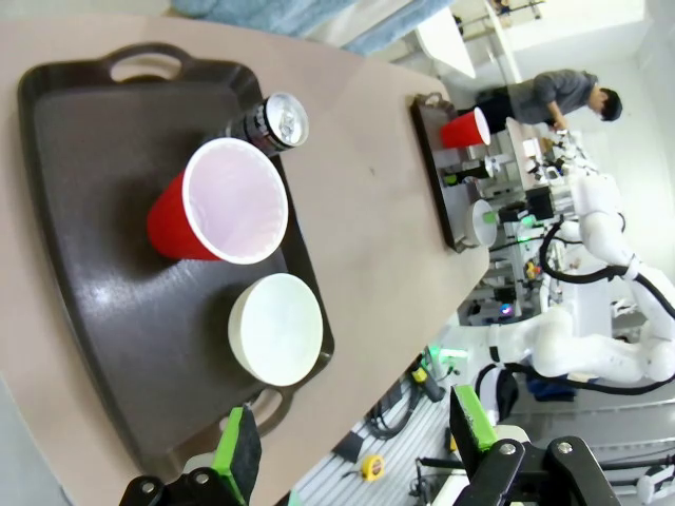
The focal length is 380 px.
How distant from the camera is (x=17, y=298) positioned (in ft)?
0.715

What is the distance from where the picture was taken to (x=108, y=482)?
0.812ft

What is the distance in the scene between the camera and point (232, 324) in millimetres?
341

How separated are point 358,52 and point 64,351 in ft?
2.262

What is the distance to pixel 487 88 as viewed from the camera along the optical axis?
173.68 inches

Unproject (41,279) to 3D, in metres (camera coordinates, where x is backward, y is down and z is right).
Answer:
(-0.237, 0.017, -0.232)

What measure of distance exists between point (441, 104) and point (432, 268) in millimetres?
470

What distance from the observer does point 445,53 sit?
1.254 meters

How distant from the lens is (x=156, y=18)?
0.338 meters

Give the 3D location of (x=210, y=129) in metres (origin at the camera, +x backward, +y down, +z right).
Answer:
(-0.391, -0.143, -0.140)

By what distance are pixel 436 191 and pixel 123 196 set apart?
69.5 cm

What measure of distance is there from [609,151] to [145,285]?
5.162m

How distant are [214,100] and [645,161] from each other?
5.100m

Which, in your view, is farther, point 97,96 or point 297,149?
point 297,149

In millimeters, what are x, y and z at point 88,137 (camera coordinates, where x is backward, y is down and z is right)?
(-278, -108, -222)

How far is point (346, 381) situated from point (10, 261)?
0.440 meters

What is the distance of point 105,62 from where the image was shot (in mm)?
273

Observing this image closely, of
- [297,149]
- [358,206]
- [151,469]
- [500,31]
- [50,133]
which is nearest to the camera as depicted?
[50,133]

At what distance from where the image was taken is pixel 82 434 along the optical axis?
242mm

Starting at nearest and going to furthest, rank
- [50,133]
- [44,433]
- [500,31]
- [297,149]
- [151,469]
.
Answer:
1. [44,433]
2. [50,133]
3. [151,469]
4. [297,149]
5. [500,31]

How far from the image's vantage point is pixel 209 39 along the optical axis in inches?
15.61

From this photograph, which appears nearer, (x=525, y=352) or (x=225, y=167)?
(x=225, y=167)
